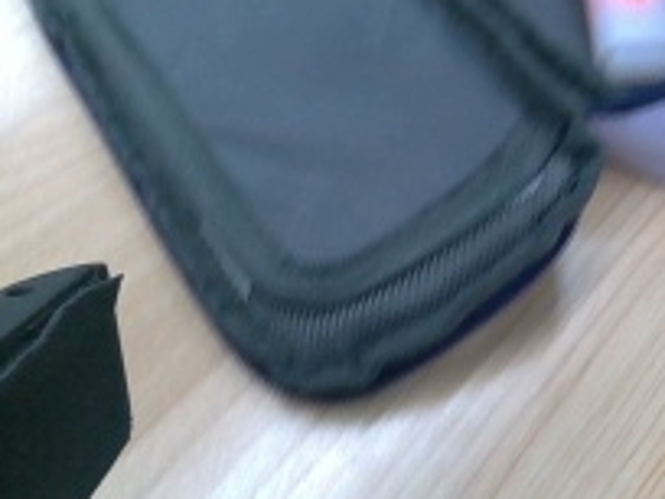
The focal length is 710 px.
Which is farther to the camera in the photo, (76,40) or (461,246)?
(76,40)

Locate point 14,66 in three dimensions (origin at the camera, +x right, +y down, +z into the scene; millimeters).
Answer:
(-102, -59, 250)

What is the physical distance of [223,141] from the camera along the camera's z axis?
0.665 feet

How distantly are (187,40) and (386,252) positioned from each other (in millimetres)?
96

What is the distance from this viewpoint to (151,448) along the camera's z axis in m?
0.173

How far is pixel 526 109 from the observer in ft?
0.585

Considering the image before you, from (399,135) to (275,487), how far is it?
3.69 inches

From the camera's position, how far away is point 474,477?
0.161m

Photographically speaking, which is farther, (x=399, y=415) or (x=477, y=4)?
(x=477, y=4)

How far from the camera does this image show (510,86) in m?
0.183

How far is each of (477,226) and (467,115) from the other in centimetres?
3.2

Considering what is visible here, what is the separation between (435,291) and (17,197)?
0.129m

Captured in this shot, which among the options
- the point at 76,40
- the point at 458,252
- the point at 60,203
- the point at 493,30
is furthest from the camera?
the point at 76,40

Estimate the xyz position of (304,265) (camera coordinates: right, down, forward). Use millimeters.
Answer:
(-6, 4, 177)

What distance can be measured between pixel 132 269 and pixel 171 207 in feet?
0.066

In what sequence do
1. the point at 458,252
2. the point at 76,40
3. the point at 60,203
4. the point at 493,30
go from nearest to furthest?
the point at 458,252
the point at 493,30
the point at 60,203
the point at 76,40

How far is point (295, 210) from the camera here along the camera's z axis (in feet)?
0.612

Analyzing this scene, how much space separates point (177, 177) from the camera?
7.92 inches

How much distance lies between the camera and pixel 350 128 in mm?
193

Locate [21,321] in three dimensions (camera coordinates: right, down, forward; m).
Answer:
(-0.033, 0.008, 0.081)

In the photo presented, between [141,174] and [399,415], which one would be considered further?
[141,174]

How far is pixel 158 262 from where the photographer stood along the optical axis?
0.665ft

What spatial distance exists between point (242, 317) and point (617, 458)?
0.321ft
